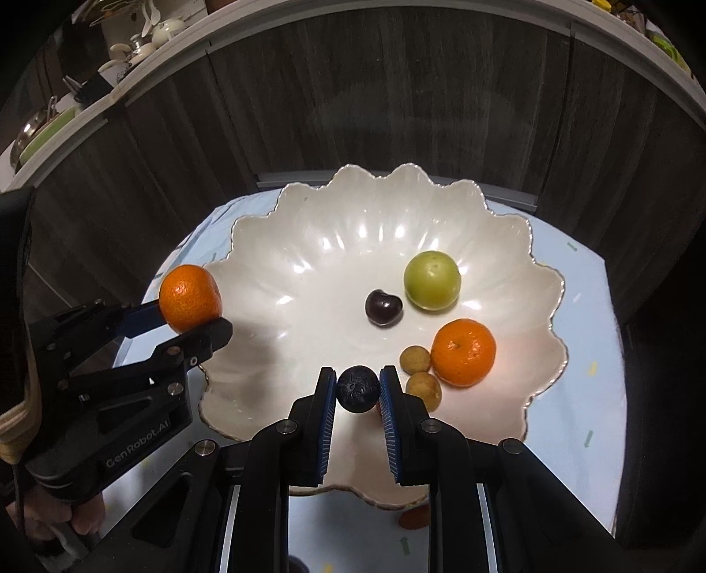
- How far off is the small mandarin at (464, 351) from the dark cherry at (384, 306)?
- Close to 2.9 inches.
- How far off is the red fruit at (414, 516) from the white scalloped bowl at (309, 247)?
- Close to 10.1 inches.
- How far off is the small dark round fruit at (357, 388) from the large mandarin at (189, 297)?
- Close to 4.0 inches.
- How far off is the spot at pixel (524, 244) from the green fruit at (433, 280)?
- Close to 3.4 inches.
